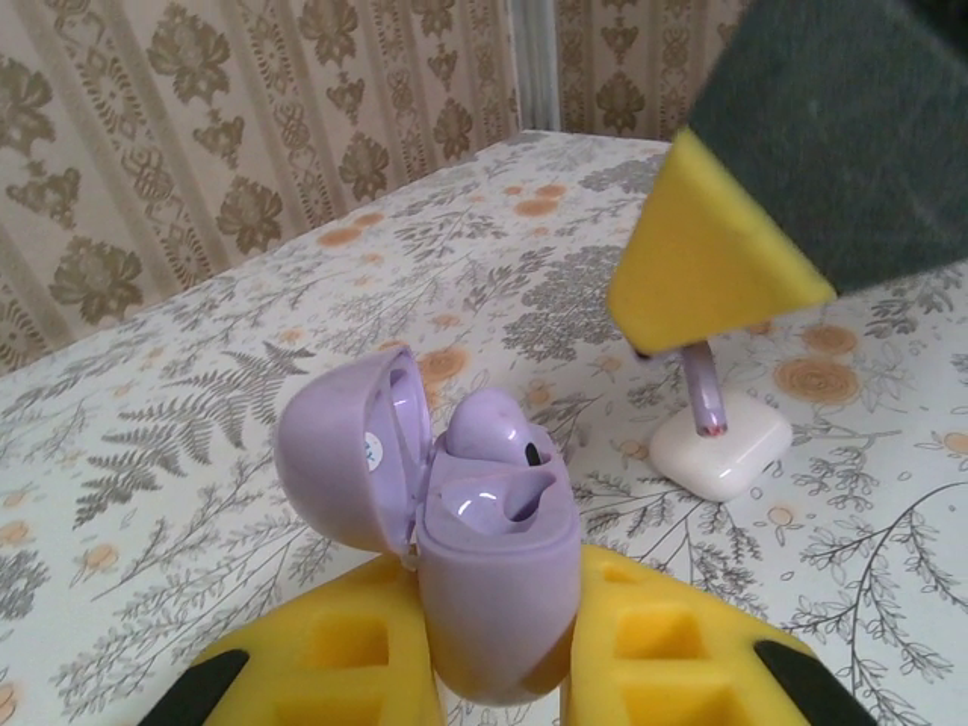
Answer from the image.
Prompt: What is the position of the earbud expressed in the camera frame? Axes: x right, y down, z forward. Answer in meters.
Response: (0.000, 0.010, 0.089)

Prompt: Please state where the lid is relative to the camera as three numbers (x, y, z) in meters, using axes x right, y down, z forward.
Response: (-0.015, 0.008, 0.065)

